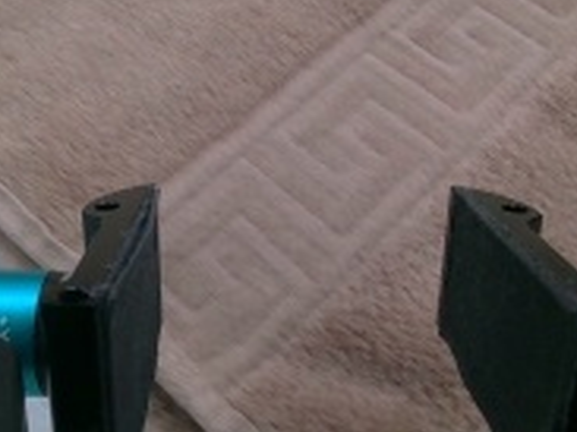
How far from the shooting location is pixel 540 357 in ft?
0.261

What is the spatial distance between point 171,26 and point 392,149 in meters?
0.072

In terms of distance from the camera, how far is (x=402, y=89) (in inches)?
7.33

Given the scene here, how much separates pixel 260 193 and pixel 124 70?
0.174 feet

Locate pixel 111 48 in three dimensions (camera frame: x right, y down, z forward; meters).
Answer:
(-0.049, -0.046, 0.185)

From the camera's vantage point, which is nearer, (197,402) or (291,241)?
(197,402)

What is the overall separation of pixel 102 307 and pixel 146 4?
0.475 ft

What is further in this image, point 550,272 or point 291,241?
point 291,241

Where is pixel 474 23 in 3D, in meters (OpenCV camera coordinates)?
(0.053, -0.056, 0.201)

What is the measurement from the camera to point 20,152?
16.6 cm

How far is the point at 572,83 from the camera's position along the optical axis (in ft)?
0.630

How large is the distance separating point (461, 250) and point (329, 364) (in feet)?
0.170

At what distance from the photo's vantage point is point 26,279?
0.080 meters

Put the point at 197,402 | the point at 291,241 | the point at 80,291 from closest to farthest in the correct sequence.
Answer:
1. the point at 80,291
2. the point at 197,402
3. the point at 291,241

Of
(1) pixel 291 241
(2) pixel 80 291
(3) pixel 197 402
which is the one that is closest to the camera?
(2) pixel 80 291

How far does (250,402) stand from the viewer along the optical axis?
140 millimetres

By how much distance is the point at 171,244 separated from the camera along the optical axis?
157 mm

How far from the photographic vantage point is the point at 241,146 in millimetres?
172

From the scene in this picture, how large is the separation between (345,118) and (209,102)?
3.6 cm

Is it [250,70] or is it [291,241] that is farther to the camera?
[250,70]

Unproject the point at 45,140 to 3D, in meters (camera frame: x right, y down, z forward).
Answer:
(-0.062, -0.019, 0.168)

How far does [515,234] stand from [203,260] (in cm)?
8.1

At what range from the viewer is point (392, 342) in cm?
14.9
